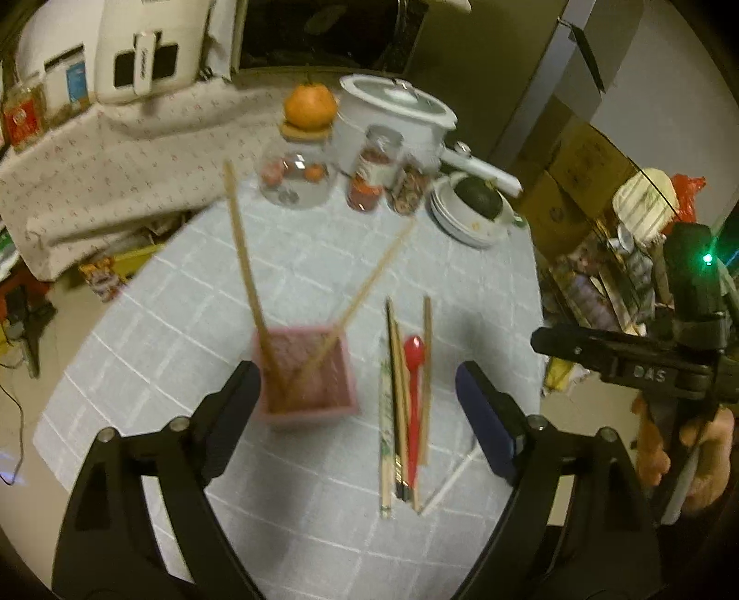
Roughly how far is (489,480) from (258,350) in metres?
0.313

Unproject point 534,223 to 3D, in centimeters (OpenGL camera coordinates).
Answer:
(77.8, 29.5, -104.4)

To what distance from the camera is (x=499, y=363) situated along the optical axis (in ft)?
1.219

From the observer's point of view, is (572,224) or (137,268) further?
(572,224)

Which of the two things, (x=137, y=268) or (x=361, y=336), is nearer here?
(x=361, y=336)

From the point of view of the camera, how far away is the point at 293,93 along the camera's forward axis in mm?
329

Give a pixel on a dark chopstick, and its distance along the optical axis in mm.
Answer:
[395,392], 308 mm

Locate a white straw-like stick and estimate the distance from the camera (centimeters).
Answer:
[450,483], 26.0 centimeters

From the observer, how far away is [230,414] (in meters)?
0.084

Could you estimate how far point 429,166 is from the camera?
427 mm

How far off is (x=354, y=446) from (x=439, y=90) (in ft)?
3.038

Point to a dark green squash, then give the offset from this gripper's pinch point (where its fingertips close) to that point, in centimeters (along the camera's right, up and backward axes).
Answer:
(479, 195), offset (21.3, 20.0, -31.3)

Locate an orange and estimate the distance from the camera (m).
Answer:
(310, 105), 0.330 m

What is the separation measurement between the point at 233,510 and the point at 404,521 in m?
0.177

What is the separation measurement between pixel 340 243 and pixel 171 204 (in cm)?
38.8

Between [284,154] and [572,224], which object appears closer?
[284,154]

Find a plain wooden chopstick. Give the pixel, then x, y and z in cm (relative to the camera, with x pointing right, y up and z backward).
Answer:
(427, 369), at (8.7, -9.9, -33.7)

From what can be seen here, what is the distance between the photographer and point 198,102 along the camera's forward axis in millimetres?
398

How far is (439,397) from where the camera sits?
1.057 ft

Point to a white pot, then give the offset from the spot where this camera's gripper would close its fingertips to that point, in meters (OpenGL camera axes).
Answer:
[392,115], offset (0.058, 0.317, -0.262)

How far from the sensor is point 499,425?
0.073 meters

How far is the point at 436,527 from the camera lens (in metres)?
0.224

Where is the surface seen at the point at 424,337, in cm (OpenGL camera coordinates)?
(9.0, -6.2, -36.6)
